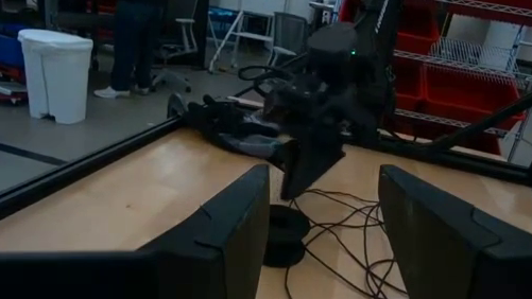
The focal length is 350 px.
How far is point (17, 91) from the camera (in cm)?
251.5
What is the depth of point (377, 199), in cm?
53.4
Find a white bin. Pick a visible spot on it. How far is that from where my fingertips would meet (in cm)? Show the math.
Where the fingertips would meet: at (329, 181), depth ≈ 11.0 cm
White bin: at (57, 51), depth ≈ 222.4 cm
Forward = object depth - fingertip depth = 222.4 - 11.0 = 211.4 cm
Right of the fingertips ≈ -157.2 cm
Down from the fingertips ≈ -47.9 cm
Distance = sqrt(forward^2 + right^2 + down^2) = sqrt(211.4^2 + (-157.2)^2 + (-47.9)^2) = 267.8 cm
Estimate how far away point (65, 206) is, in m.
0.388
